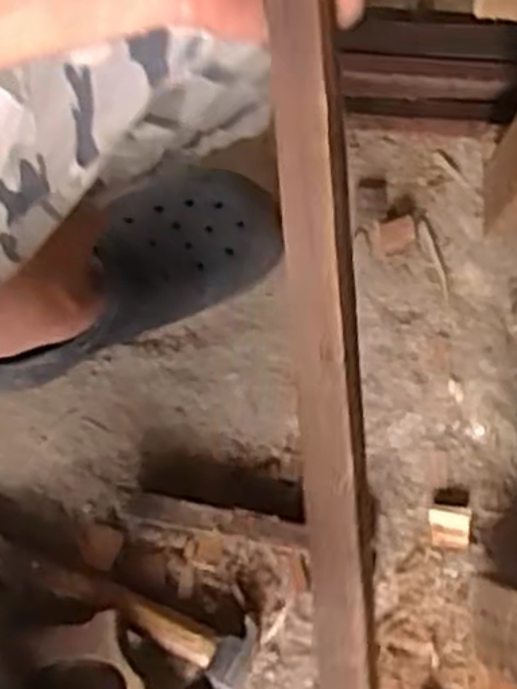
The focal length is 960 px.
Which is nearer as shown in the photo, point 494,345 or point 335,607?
point 335,607

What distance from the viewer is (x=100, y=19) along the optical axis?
35.4 cm

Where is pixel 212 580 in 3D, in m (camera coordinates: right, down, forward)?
(-0.034, 0.178, 0.789)

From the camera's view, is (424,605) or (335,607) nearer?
(335,607)

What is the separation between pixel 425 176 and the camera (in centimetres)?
83.0

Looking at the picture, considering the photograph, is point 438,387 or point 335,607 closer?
point 335,607

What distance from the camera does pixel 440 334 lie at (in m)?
0.813

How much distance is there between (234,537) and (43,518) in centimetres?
15.0

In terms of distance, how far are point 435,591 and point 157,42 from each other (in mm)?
515

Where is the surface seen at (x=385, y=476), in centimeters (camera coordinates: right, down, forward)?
(10.4, 10.4, 80.8)

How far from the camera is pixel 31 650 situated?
2.494ft

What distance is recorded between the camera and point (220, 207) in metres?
0.760

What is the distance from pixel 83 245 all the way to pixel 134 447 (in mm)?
186

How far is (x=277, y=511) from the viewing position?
788mm

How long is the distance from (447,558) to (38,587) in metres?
0.313

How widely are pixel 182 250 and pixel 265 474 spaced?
19.1 centimetres

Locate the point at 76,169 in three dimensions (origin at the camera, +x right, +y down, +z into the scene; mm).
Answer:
(-90, -87, 474)

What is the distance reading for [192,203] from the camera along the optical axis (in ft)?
2.504

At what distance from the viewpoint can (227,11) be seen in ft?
1.176

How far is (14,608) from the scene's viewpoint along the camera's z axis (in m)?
0.774

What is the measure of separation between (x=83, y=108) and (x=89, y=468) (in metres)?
0.408
